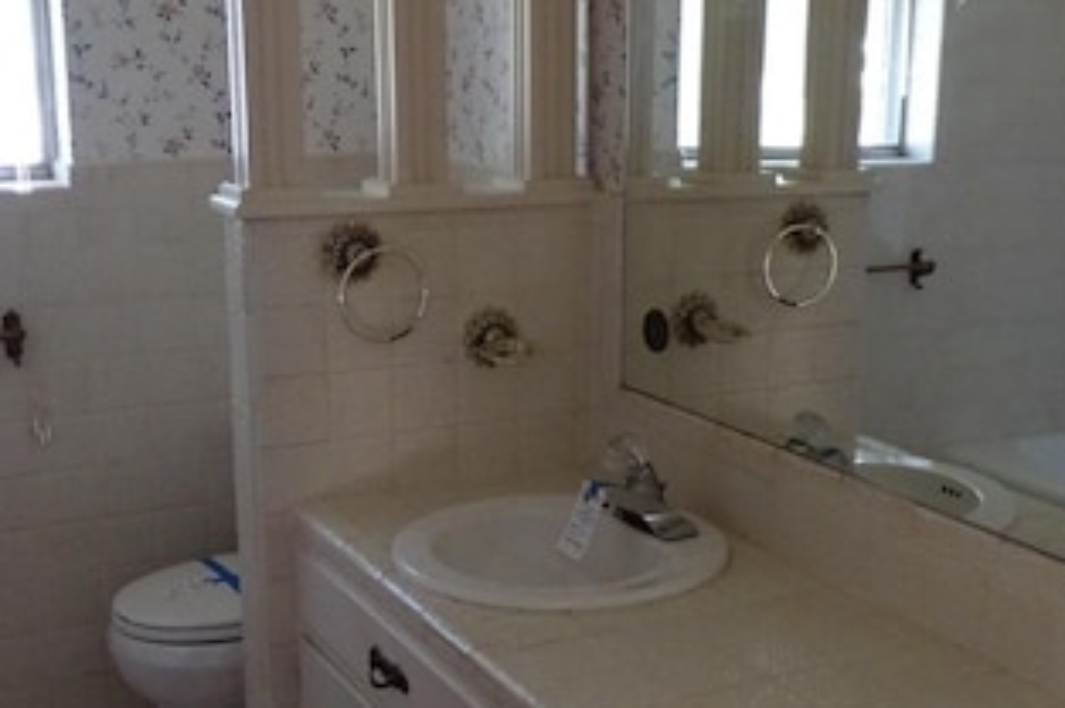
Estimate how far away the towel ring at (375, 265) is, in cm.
220.3
